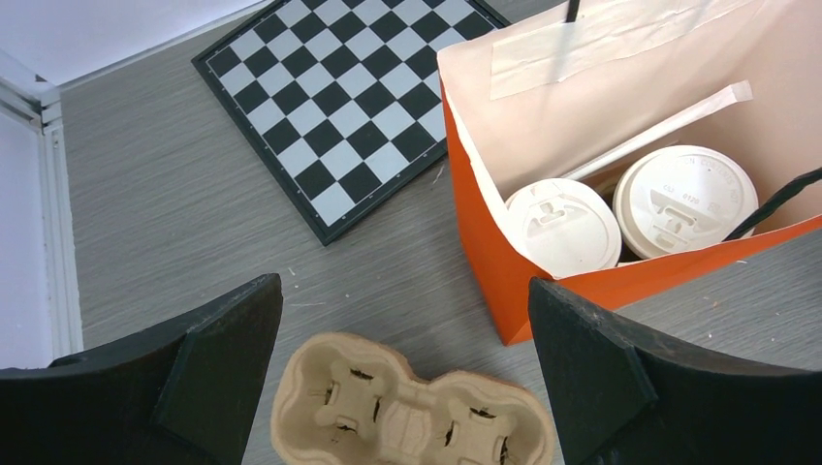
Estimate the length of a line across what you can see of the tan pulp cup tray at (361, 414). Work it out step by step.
Actual size ≈ 20.1 cm
Opposite edges: (274, 399), (537, 399)
Size in pixels = 537 - 274 = 263 px
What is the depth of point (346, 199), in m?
0.434
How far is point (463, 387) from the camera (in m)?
0.318
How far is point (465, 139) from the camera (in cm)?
16.9
